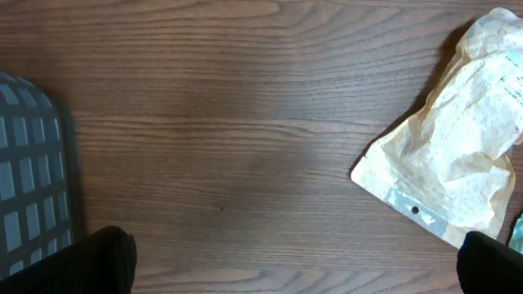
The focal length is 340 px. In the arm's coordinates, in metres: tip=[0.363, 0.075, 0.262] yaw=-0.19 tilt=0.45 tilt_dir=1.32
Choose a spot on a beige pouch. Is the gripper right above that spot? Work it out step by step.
Beige pouch: at (436, 168)
Where the gripper would land: (284, 155)
Error right in the image ≈ 0.146 m
Error up in the image ≈ -0.008 m
Image right, in the arm's axes = (cos(yaw), sin(yaw)) = (cos(-0.19), sin(-0.19)) = (0.982, -0.189)
Image up, in the arm's axes = (-sin(yaw), cos(yaw)) = (0.189, 0.982)
Move = error right × image right + error up × image up = 0.146 × (0.982, -0.189) + (-0.008) × (0.189, 0.982) = (0.142, -0.035) m
New position = tip + move = (0.363, 0.075) + (0.142, -0.035) = (0.505, 0.040) m
Length of the move = √(0.142² + (-0.035)²) = 0.146 m
Lined up (within 0.02 m)? 0.146 ≥ 0.02, so no
